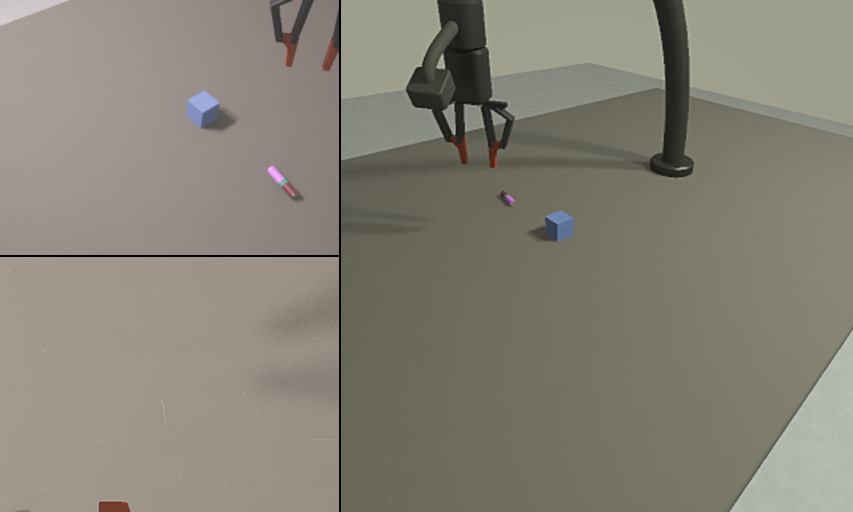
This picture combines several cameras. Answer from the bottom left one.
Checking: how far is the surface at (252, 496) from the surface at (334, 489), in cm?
Best guess: 4.0 cm.

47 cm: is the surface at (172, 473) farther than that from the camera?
No

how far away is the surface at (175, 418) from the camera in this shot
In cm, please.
Roughly 24.4 cm.

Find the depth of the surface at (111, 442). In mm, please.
That's 243 mm.

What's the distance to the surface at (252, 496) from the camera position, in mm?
That's 269 mm.

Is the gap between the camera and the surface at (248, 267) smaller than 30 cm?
Yes

